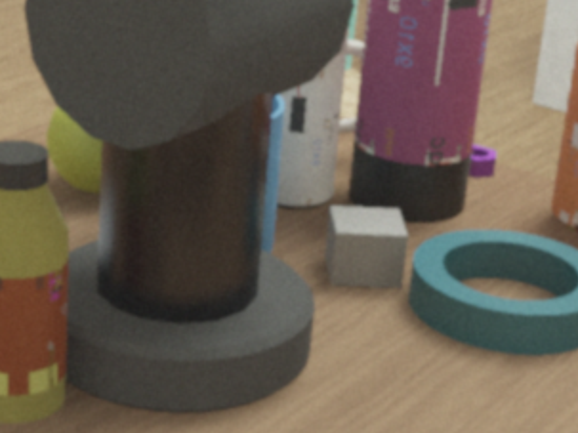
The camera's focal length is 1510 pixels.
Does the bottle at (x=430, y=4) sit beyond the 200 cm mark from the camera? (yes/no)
No.
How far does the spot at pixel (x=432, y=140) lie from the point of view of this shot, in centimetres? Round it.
94 cm.
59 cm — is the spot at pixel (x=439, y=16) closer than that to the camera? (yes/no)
No.
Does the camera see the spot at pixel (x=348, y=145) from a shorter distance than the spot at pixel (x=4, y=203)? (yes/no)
No.
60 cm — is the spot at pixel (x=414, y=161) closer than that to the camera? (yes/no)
No.
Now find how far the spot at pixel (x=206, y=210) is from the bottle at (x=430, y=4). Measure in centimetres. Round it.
26 cm.
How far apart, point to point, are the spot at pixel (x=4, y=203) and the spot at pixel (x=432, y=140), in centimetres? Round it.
35 cm.
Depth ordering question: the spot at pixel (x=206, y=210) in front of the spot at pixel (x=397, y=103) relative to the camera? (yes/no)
Yes.
